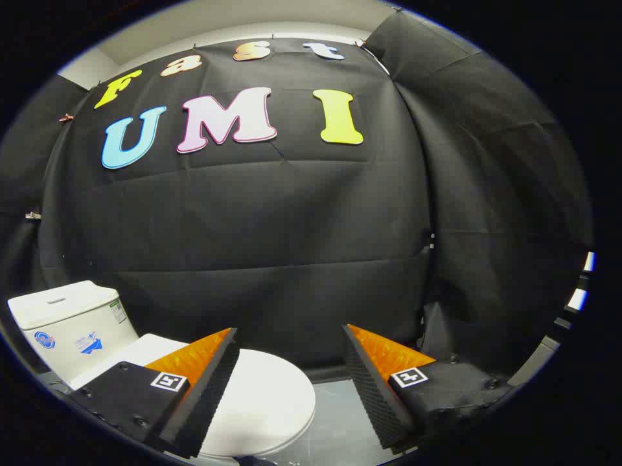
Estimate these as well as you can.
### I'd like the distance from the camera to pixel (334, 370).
about 0.695 m

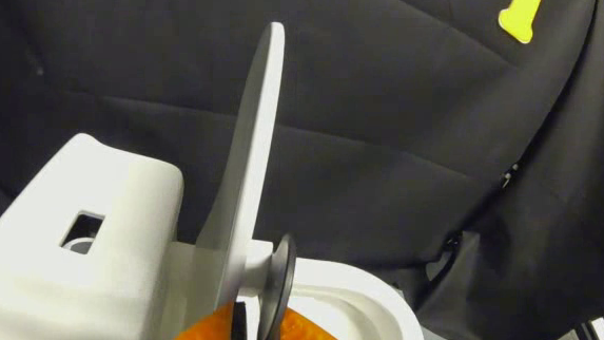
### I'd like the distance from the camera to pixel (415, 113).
about 0.779 m

